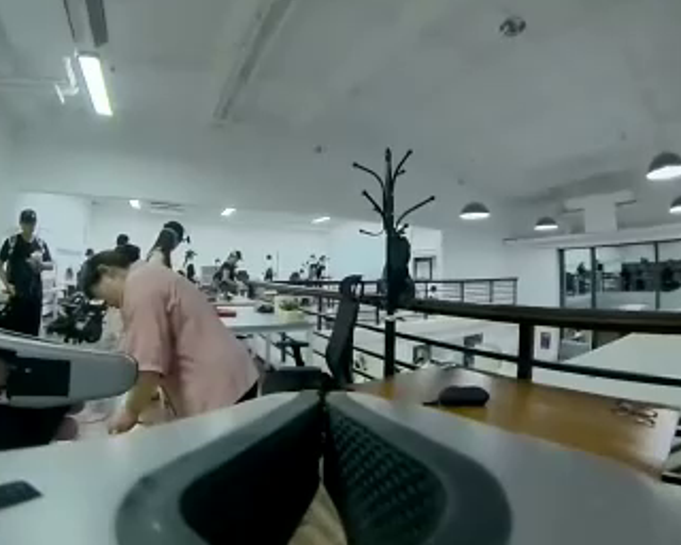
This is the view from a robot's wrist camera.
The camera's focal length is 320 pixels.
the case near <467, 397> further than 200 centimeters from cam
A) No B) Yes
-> A)
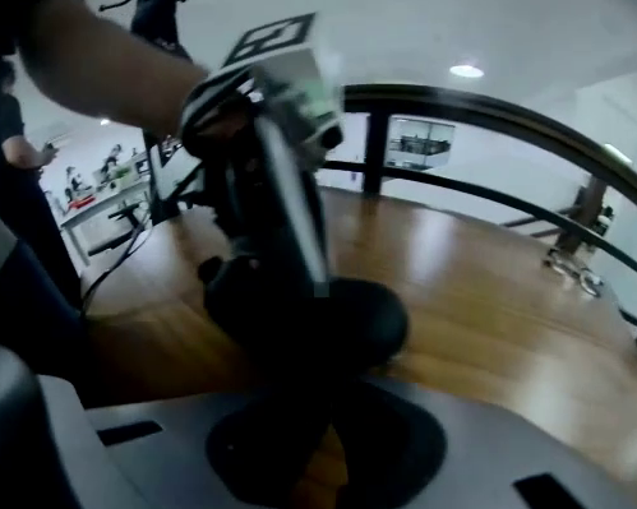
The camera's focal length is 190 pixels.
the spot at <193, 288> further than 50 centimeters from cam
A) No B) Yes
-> A)
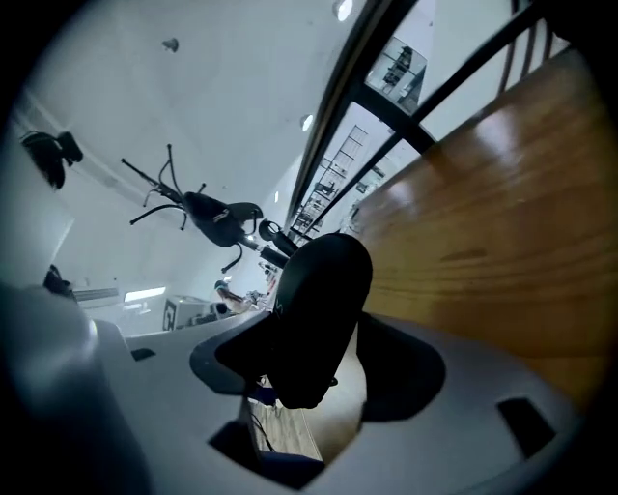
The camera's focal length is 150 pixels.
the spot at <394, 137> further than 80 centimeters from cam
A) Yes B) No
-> B)
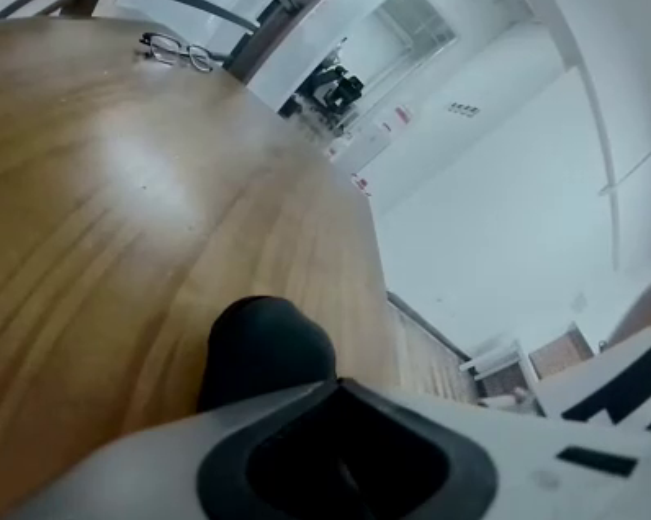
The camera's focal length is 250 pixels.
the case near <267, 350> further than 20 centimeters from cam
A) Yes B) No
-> B)
